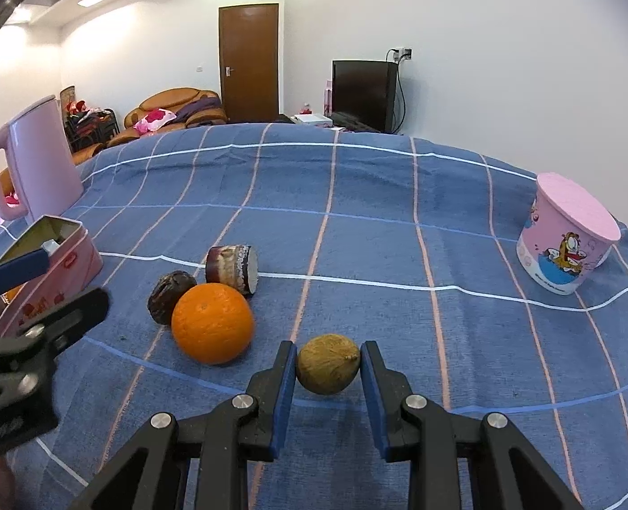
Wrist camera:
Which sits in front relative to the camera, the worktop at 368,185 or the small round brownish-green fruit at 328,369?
small round brownish-green fruit
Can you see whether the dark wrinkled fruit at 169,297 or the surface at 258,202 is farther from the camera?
surface at 258,202
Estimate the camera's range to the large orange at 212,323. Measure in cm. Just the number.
12.8
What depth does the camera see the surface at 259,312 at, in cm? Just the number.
17.3
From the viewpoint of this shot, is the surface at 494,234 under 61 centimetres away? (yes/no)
yes
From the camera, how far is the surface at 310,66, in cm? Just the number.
252.5
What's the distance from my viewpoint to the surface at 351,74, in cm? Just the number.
151.2
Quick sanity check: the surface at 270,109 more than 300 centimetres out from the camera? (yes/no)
yes
